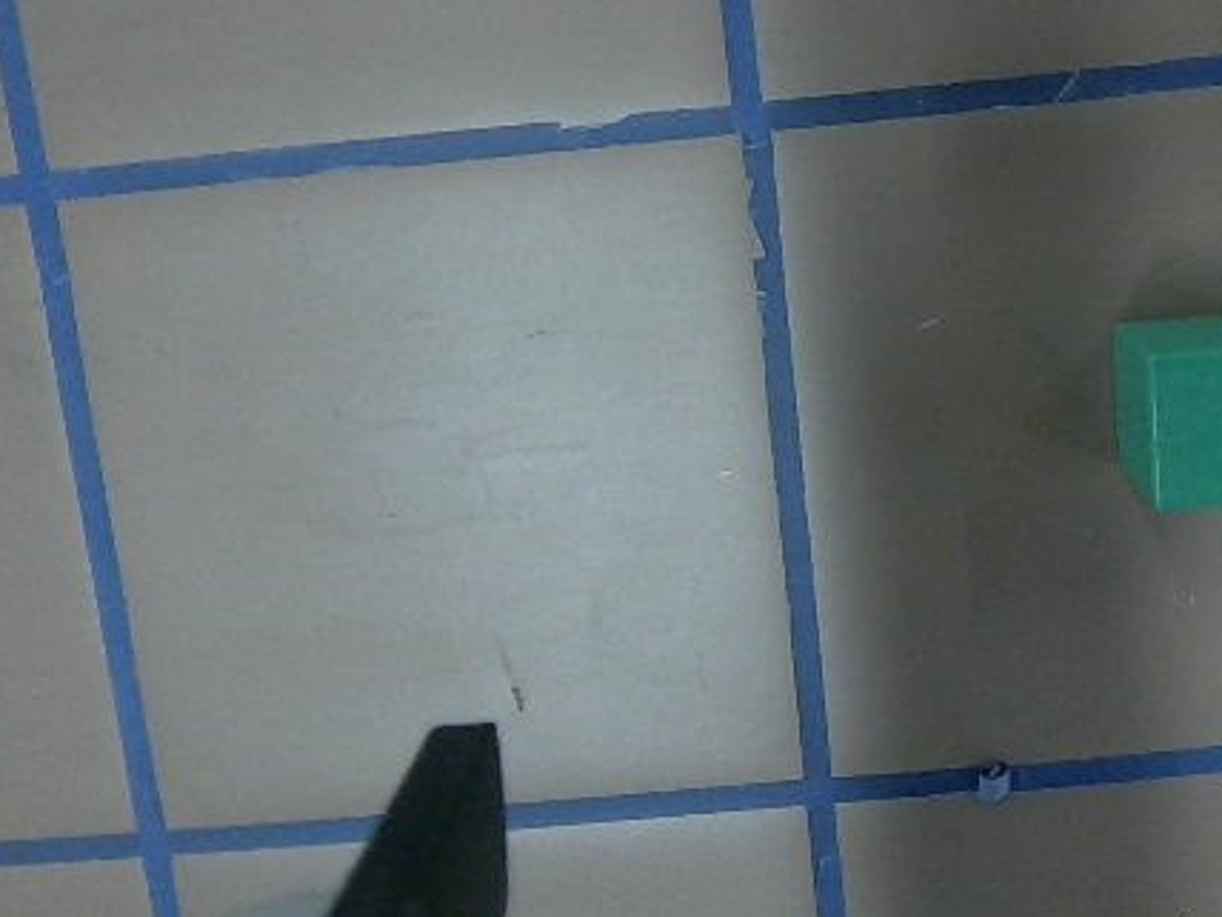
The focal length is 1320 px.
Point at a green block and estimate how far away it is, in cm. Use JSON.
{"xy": [1214, 392], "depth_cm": 39.5}
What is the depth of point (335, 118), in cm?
43.5
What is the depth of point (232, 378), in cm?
44.9
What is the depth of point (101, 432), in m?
0.453
